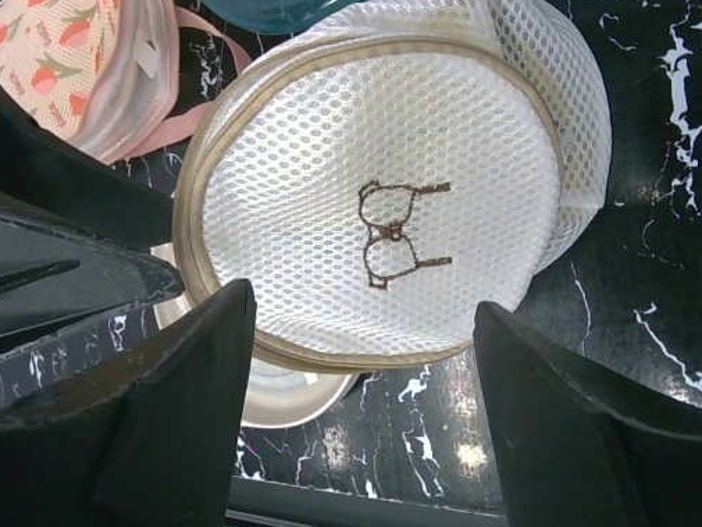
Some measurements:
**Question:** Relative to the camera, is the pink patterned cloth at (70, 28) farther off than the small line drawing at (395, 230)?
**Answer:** Yes

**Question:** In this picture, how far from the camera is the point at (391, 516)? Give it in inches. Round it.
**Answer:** 14 inches

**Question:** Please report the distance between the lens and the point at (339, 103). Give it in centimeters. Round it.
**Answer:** 19 centimeters

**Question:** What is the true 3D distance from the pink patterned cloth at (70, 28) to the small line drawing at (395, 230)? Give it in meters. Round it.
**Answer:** 0.34 meters

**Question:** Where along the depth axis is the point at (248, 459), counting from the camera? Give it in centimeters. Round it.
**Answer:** 42 centimeters

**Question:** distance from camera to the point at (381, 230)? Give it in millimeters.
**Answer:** 226 millimeters

